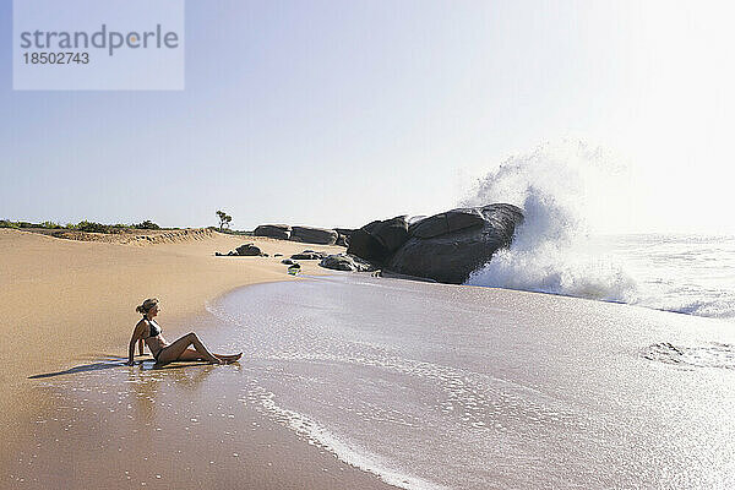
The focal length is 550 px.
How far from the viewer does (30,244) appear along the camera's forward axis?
1569 centimetres

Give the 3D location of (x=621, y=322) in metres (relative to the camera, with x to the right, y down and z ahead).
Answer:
(4.40, 1.35, 9.48)

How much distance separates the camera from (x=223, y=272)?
1573 cm

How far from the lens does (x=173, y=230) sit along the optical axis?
117 ft

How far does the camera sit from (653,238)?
49000 millimetres

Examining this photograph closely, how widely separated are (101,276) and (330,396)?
9231 mm

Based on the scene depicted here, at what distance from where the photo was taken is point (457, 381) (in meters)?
5.56

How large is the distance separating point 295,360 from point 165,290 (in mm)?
6269

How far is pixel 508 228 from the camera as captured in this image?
20.2 meters

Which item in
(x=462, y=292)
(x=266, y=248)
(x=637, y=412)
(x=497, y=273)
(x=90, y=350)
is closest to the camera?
(x=637, y=412)

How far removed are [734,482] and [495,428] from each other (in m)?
1.55

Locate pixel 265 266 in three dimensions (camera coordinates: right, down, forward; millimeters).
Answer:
(-3711, 778, 19875)

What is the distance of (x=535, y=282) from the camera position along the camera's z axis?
16344 millimetres

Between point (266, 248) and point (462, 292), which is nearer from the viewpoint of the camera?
point (462, 292)

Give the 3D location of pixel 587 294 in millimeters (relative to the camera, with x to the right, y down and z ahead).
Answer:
(5871, 1325, 14625)

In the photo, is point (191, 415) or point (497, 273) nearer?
point (191, 415)

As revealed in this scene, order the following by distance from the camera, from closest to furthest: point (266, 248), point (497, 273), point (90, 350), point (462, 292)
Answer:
point (90, 350)
point (462, 292)
point (497, 273)
point (266, 248)

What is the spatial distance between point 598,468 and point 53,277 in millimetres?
11446

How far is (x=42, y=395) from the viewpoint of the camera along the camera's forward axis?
183 inches

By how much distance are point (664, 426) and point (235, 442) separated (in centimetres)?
332

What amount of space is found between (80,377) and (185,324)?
3.16 m

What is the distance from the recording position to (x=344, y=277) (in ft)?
56.9
